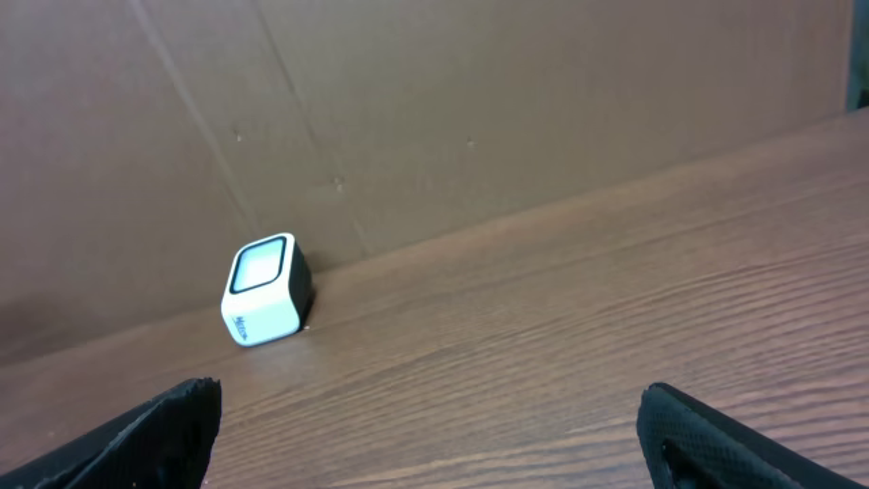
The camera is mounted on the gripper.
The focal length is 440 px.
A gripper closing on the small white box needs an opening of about 11.2 cm.
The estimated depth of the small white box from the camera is 50.5 cm.
